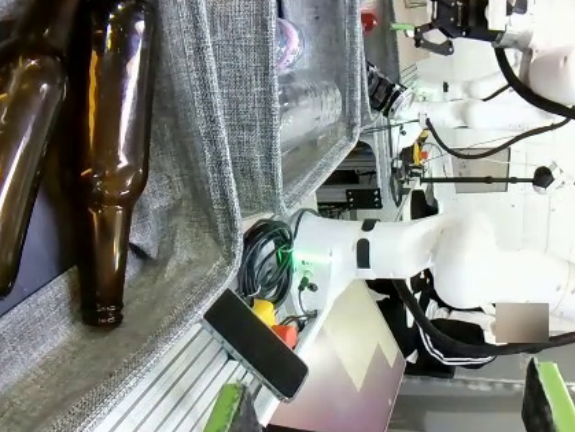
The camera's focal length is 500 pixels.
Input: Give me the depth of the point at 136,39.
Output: 25.7 centimetres
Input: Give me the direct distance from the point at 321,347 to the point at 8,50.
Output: 87.9 centimetres
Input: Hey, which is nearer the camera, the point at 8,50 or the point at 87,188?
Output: the point at 8,50
